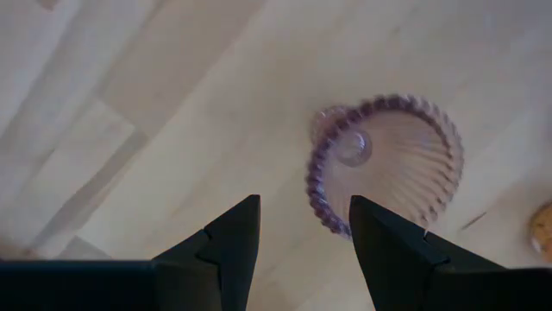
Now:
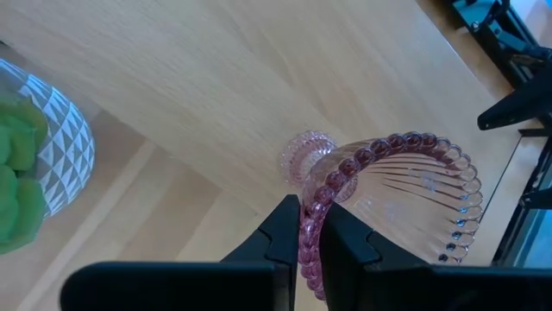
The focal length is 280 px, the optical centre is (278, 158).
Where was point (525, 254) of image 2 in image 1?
out of view
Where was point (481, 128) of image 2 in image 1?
moved
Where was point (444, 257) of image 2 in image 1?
moved
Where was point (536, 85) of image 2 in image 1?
moved
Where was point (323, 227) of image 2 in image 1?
on the gripper
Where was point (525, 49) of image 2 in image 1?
out of view
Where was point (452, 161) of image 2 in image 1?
moved
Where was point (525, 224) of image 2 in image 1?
out of view
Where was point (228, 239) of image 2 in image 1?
out of view
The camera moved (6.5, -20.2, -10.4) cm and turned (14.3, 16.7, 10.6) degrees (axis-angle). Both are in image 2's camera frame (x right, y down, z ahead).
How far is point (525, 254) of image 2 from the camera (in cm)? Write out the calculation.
In image 1: out of view, so can't triangulate
Depth by eye ≈ 50.1 cm
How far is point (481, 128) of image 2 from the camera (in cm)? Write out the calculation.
In image 1: it moved, so can't triangulate
Depth by eye ≈ 13.1 cm
